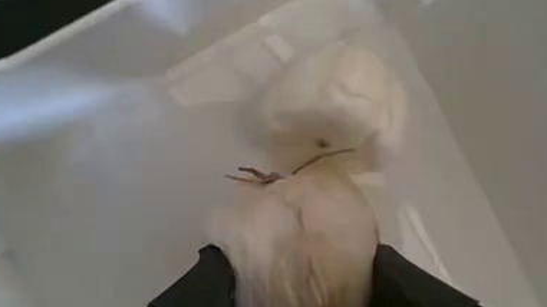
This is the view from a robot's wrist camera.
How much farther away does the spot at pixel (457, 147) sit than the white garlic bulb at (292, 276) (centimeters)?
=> 4.9cm
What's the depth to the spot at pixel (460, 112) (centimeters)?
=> 14.0cm
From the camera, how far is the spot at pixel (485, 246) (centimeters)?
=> 13.9cm
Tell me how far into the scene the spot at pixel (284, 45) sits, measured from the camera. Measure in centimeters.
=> 13.2cm
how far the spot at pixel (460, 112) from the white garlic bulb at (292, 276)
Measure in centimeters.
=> 8.1cm
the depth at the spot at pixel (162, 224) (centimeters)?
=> 12.7cm
